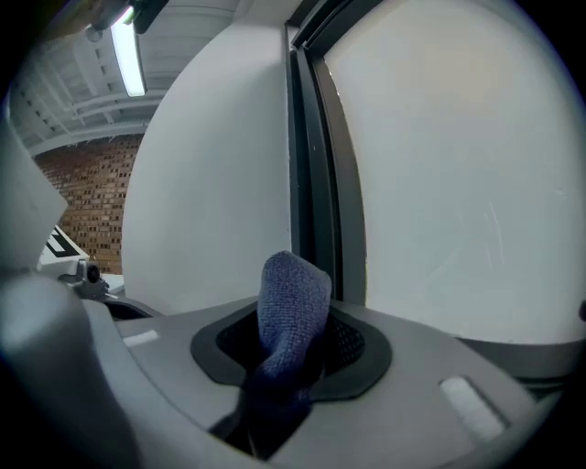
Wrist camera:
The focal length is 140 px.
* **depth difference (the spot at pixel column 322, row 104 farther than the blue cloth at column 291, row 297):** 136 millimetres
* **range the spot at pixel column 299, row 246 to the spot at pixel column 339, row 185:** 113 millimetres
